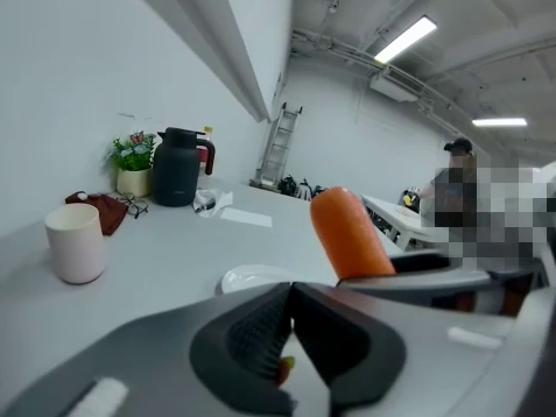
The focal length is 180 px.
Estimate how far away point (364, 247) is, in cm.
11.8
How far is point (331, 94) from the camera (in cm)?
339.1
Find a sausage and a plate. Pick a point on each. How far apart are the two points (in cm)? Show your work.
Sausage: pixel (351, 235), depth ≈ 12.1 cm
Plate: pixel (255, 277), depth ≈ 29.0 cm
Gap in the image plane ≈ 15.3 cm
Depth gap = 29.0 − 12.1 = 16.9 cm
Total distance = √(gap in the image plane² + depth gap²) = √(15.3² + 16.9²) = 22.8 cm
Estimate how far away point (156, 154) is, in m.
0.409
